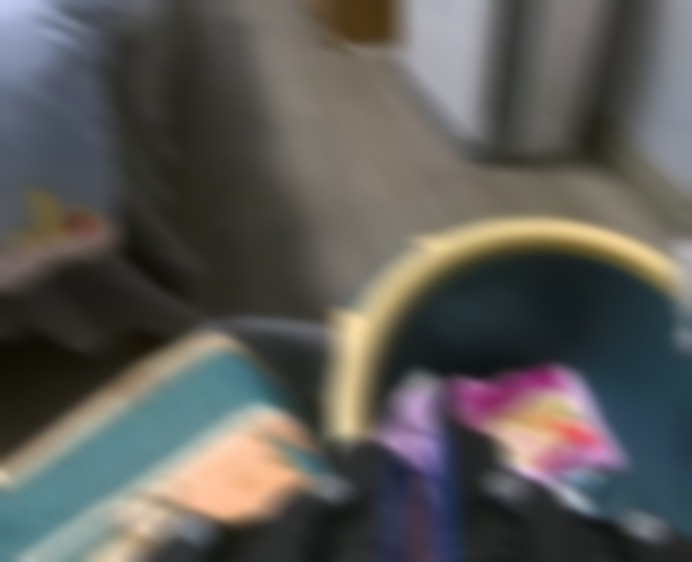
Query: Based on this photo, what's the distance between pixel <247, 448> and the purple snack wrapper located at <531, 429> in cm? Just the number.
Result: 15.5
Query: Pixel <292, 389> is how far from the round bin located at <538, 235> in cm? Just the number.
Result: 23.9
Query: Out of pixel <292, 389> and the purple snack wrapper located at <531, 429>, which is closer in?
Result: purple snack wrapper located at <531, 429>
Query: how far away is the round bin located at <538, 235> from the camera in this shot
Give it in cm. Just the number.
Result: 26.9
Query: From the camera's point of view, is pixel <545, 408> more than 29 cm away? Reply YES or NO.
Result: NO
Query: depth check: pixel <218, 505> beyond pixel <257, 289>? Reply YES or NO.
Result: NO
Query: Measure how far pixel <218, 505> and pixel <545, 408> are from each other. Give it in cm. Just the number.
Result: 17.2
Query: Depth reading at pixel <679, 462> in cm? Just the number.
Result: 23.7
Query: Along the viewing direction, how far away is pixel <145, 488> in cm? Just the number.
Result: 21.9
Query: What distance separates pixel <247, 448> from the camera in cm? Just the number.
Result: 22.8
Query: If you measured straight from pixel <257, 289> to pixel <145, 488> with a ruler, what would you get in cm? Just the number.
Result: 40.9
